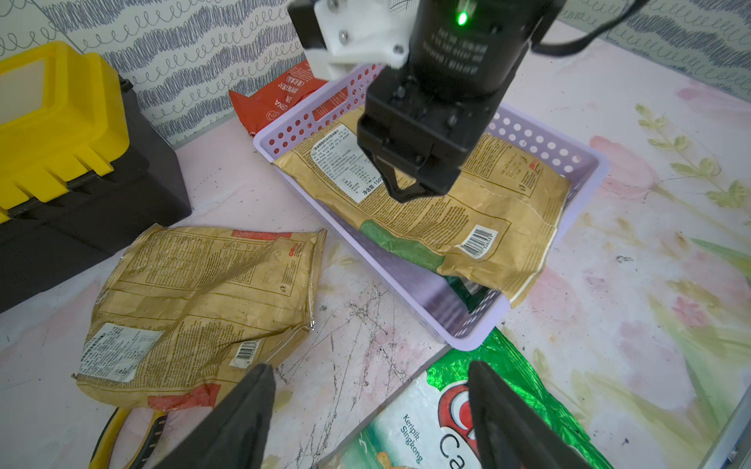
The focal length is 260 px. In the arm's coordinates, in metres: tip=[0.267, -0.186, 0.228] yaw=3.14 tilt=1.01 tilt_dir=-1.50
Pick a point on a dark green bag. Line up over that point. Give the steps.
Dark green bag: pixel (462, 290)
Where the gripper would land: (396, 389)
Gap right in the image ~ 0.083 m
Gap up in the image ~ 0.095 m
Image right, in the arm's axes = (cos(yaw), sin(yaw)) = (cos(3.14), sin(3.14)) = (-1.000, 0.002)
Image up, in the arm's axes = (-sin(yaw), cos(yaw)) = (-0.002, -1.000)
Move = gap right * image right + gap up * image up = 0.083 * (-1.000, 0.002) + 0.095 * (-0.002, -1.000) = (-0.083, -0.095) m
New position = tip + move = (0.267, -0.186) + (-0.083, -0.095) = (0.184, -0.281) m
Distance to move = sqrt((-0.083)**2 + (-0.095)**2) = 0.126 m
Already lined up (within 0.02 m)? 0.126 >= 0.02, so no
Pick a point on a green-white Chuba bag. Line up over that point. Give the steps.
Green-white Chuba bag: pixel (446, 426)
Where the gripper would land: (396, 389)
Gap right in the image ~ 0.047 m
Gap up in the image ~ -0.030 m
Image right, in the arm's axes = (cos(yaw), sin(yaw)) = (cos(3.14), sin(3.14)) = (-1.000, 0.002)
Image up, in the arm's axes = (-sin(yaw), cos(yaw)) = (-0.002, -1.000)
Move = gap right * image right + gap up * image up = 0.047 * (-1.000, 0.002) + (-0.030) * (-0.002, -1.000) = (-0.047, 0.030) m
New position = tip + move = (0.267, -0.186) + (-0.047, 0.030) = (0.220, -0.156) m
Distance to move = sqrt((-0.047)**2 + 0.030**2) = 0.056 m
Already lined up (within 0.02 m)? 0.056 >= 0.02, so no
